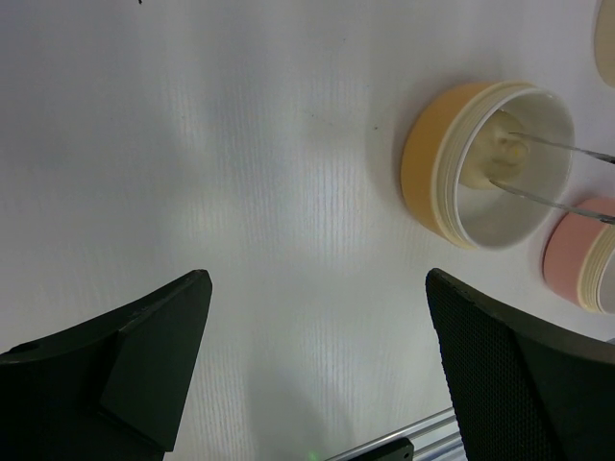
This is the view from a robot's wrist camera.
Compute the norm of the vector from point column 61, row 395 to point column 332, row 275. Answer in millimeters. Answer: roughly 221 millimeters
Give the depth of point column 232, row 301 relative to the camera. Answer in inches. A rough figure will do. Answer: Around 10 inches.
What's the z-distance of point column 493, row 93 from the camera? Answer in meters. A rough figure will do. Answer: 0.23 meters, roughly.
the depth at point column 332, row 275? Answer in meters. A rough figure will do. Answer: Looks like 0.28 meters.
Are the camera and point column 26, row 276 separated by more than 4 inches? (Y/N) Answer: Y
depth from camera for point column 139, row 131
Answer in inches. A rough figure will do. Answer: 8 inches or so.
